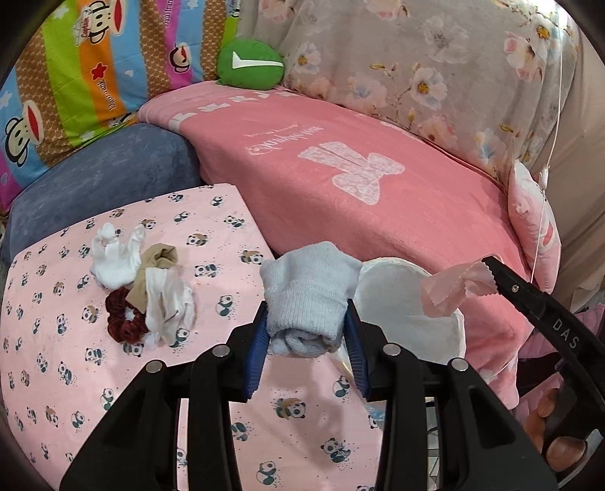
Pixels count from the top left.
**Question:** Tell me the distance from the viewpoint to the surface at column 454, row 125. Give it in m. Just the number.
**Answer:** 0.69

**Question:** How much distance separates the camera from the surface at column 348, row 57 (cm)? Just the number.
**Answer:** 74

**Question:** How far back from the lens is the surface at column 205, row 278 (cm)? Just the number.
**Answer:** 31

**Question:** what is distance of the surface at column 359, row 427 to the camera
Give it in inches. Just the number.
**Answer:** 8

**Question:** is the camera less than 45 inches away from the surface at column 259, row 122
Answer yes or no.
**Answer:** yes

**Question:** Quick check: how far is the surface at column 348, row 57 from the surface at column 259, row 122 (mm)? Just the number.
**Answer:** 555

